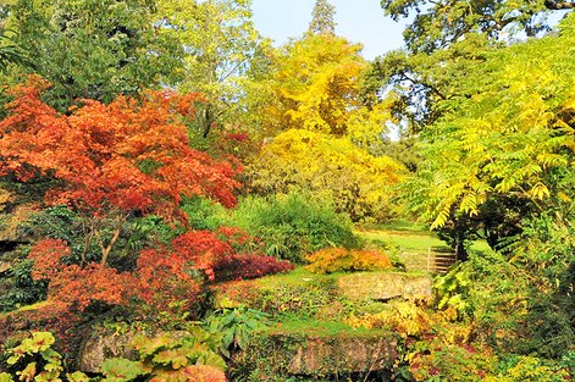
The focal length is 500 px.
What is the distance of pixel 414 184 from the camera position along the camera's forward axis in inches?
327

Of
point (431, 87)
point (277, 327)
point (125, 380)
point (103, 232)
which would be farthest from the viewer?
point (431, 87)

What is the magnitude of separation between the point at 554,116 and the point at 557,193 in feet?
3.63

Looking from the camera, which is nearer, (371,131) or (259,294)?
(259,294)

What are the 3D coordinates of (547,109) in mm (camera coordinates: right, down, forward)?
(3577, -1127, 7524)

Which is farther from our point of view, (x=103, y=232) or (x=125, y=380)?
(x=103, y=232)

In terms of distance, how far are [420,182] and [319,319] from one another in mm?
3114

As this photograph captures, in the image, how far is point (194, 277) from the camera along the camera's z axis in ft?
22.7

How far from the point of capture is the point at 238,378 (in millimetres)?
5357

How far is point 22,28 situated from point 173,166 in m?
5.87

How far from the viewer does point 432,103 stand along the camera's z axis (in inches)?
543

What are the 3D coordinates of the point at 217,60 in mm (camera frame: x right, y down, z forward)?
(-2298, -4246, 16357)

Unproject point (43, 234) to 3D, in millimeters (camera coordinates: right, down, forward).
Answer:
(-4340, 779, 8474)

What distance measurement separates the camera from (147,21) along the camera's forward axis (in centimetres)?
1157

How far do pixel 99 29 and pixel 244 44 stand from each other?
255 inches

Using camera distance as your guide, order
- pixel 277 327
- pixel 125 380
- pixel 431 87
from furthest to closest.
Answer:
pixel 431 87 → pixel 277 327 → pixel 125 380

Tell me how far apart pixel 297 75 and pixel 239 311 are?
40.6 feet

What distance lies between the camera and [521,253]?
274 inches

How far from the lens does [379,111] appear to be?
50.4 ft

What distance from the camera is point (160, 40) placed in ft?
35.5

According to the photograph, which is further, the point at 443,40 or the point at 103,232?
the point at 443,40

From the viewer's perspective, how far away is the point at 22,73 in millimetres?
9697

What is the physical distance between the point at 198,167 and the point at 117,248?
303 centimetres
